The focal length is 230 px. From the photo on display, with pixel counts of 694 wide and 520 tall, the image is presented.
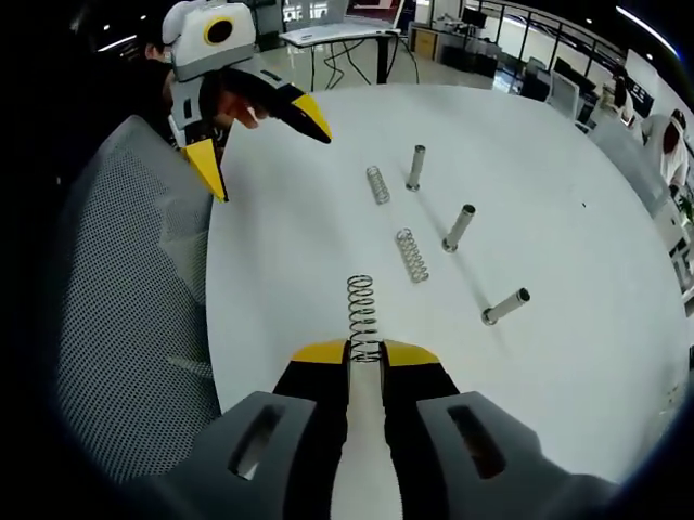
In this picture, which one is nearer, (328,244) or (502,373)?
(502,373)

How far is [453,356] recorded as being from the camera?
16.6 cm

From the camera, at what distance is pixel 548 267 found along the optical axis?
0.212m

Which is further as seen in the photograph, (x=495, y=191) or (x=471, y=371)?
(x=495, y=191)

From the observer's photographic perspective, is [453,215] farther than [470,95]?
No

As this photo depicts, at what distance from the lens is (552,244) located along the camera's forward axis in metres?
0.232

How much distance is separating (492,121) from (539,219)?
31.9 cm

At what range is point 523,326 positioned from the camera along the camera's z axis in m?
0.175

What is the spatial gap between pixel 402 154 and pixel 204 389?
0.396 m

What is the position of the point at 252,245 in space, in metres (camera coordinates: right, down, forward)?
(-0.112, -0.007, 0.232)

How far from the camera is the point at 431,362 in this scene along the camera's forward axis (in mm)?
86

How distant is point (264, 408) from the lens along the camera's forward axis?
0.176 ft

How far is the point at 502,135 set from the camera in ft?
1.291

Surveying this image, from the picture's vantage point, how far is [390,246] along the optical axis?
230 millimetres

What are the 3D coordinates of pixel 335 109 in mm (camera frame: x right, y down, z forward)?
(-42, -297, 418)

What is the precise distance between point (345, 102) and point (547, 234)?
47.2 cm

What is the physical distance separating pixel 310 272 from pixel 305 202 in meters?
0.096

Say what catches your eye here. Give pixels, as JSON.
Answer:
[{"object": "mesh chair", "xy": [120, 272]}]
